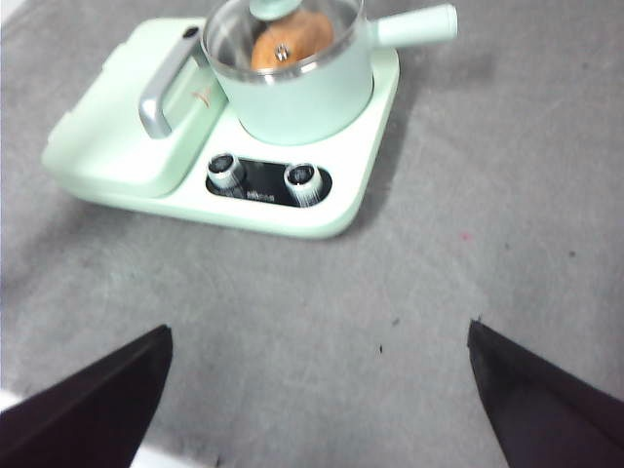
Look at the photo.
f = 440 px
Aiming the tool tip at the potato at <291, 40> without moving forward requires 26 millimetres left and 90 millimetres up.
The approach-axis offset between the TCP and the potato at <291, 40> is 333 millimetres.
